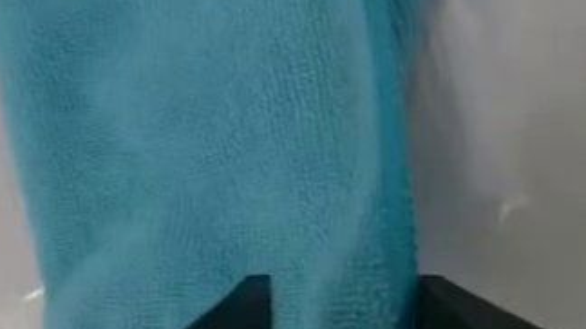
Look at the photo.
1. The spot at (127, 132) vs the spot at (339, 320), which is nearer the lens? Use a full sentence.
Of the two, the spot at (127, 132) and the spot at (339, 320), the one nearest the camera is the spot at (339, 320).
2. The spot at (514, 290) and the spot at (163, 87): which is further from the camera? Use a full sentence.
Measured from the camera, the farther of the spot at (514, 290) and the spot at (163, 87) is the spot at (163, 87).
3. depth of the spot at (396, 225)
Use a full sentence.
Measured from the camera, the spot at (396, 225) is 12.4 centimetres away.
